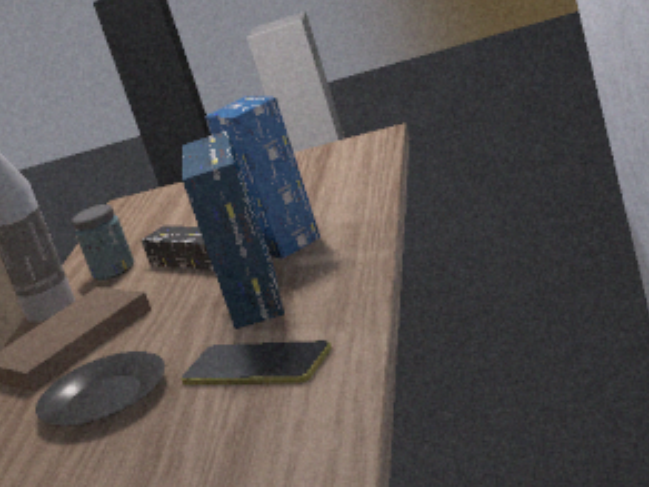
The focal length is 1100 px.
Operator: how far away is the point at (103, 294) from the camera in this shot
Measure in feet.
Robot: ~4.8 ft
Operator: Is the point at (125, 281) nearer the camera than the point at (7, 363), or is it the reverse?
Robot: the point at (7, 363)
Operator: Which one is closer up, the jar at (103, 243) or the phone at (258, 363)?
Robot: the phone
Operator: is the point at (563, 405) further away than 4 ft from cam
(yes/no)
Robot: yes
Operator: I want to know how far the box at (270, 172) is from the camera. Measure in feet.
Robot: ~4.7 ft
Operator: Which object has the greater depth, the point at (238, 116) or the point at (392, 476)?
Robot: the point at (392, 476)
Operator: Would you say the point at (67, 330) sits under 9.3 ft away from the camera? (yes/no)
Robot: yes
